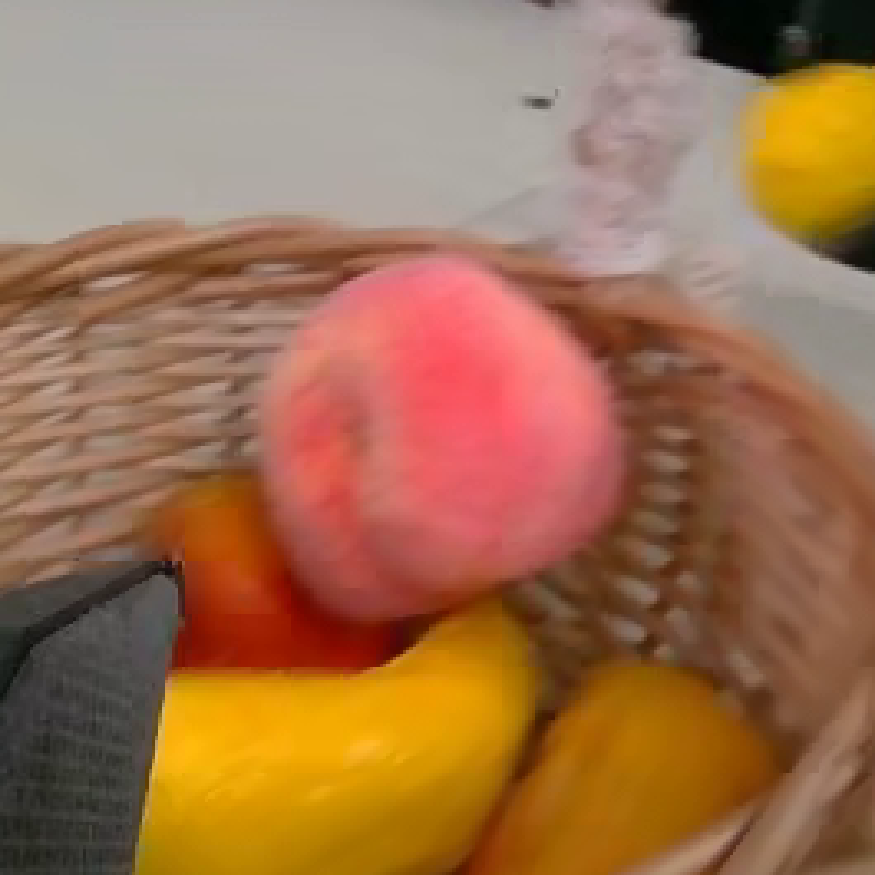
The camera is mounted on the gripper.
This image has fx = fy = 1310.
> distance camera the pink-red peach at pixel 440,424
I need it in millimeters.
about 219 mm
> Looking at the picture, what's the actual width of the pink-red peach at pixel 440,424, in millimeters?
about 63 mm
